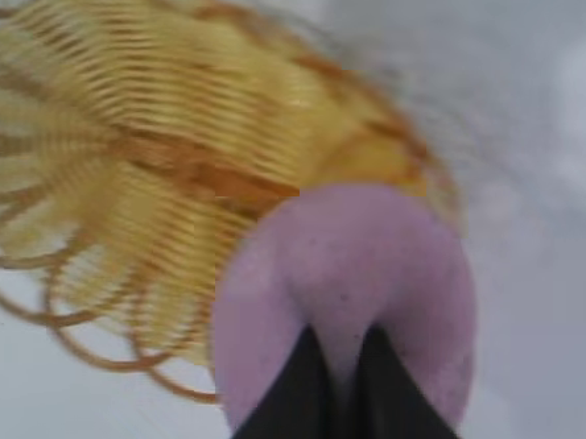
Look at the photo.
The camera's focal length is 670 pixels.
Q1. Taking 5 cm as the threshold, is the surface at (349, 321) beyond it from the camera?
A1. yes

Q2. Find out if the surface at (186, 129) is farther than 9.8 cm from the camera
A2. yes

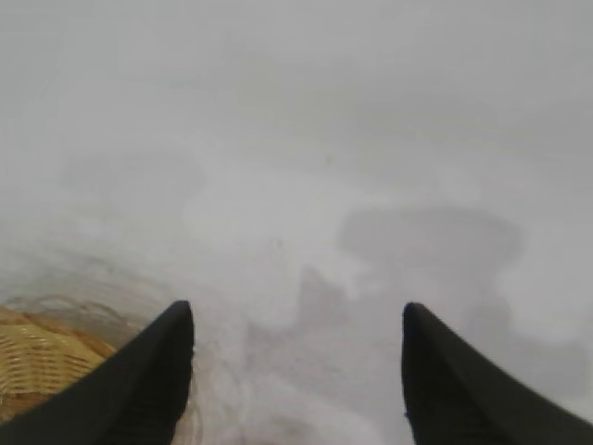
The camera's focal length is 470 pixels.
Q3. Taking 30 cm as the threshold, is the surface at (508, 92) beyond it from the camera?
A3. no

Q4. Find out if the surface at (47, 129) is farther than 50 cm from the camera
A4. no

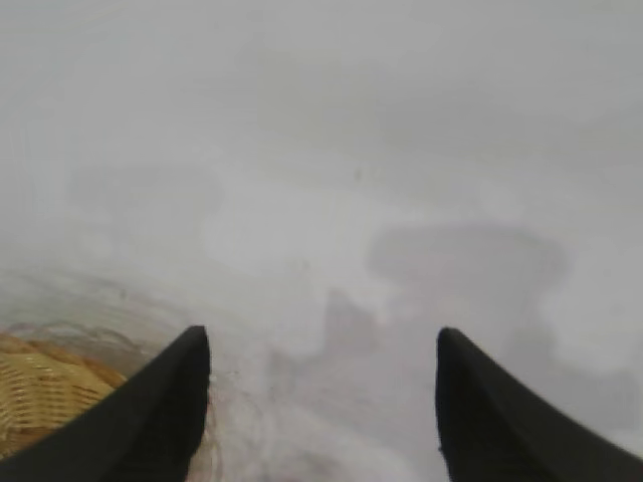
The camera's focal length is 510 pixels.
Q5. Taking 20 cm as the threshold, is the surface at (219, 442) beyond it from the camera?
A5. yes

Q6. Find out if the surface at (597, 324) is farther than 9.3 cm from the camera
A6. yes

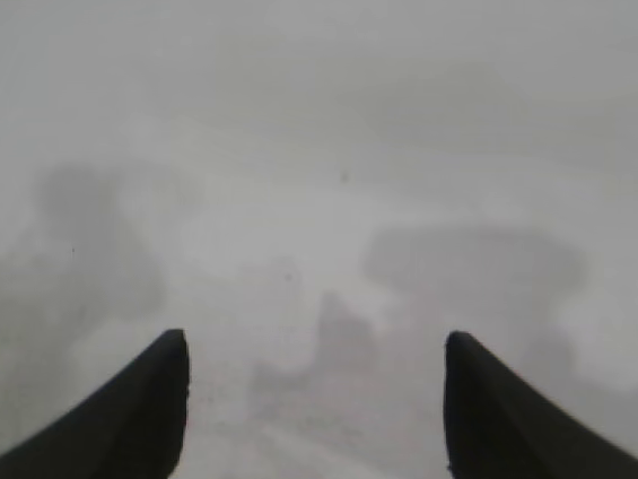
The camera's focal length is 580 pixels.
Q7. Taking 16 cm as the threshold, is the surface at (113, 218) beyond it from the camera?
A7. yes

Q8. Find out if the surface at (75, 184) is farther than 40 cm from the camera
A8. no

